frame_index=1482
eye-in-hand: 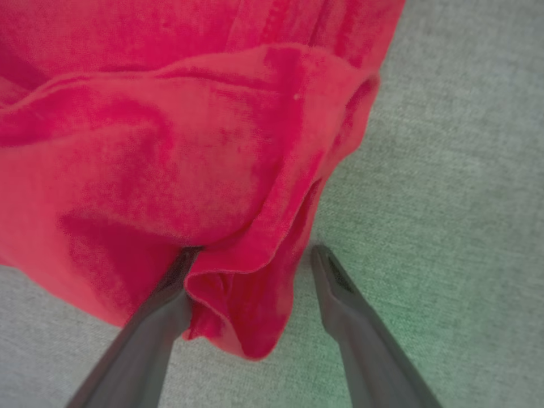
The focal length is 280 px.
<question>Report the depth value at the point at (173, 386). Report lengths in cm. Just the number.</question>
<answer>11.1</answer>
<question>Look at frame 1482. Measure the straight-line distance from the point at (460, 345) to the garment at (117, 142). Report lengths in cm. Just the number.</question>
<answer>13.4</answer>
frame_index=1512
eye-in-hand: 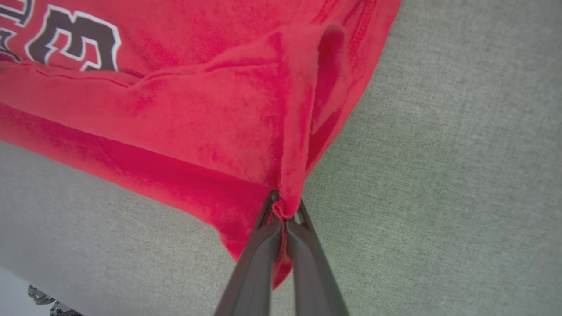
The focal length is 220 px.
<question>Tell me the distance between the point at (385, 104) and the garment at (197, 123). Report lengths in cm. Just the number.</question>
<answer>10.8</answer>
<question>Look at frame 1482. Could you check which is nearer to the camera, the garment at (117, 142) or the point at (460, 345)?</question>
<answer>garment at (117, 142)</answer>
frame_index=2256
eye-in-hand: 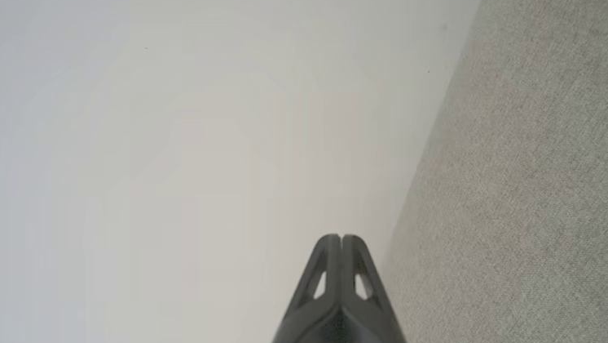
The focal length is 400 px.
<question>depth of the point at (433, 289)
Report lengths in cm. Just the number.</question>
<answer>30.6</answer>
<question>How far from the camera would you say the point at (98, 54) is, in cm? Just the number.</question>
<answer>52.5</answer>
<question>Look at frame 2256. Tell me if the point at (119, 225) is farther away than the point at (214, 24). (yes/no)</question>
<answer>yes</answer>
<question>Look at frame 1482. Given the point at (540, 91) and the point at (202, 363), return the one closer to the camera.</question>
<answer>point at (540, 91)</answer>
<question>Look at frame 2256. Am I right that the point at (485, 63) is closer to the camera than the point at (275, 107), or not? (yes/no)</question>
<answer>yes</answer>
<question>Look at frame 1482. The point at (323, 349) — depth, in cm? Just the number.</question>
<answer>10.5</answer>
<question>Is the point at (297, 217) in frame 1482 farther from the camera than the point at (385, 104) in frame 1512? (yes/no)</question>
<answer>no</answer>
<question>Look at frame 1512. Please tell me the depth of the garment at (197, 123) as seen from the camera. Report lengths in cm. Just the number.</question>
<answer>12.7</answer>
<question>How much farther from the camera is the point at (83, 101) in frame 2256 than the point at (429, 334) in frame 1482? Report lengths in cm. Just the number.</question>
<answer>44.2</answer>
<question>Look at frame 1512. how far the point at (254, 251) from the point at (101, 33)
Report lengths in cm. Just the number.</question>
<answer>16.4</answer>
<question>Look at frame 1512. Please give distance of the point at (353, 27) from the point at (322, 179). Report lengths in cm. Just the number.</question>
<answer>8.3</answer>
